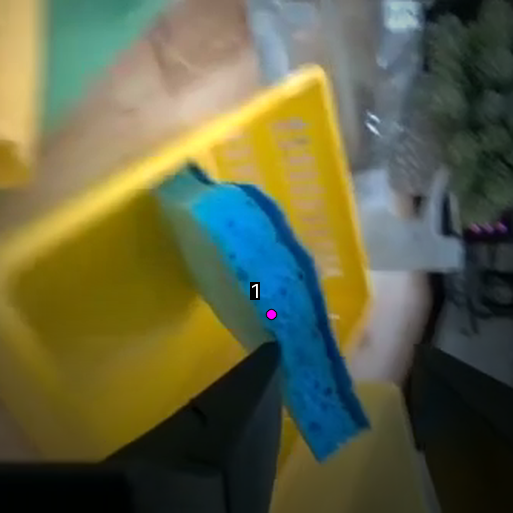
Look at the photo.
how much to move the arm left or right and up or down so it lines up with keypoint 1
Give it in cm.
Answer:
1.8 left / 0.5 up
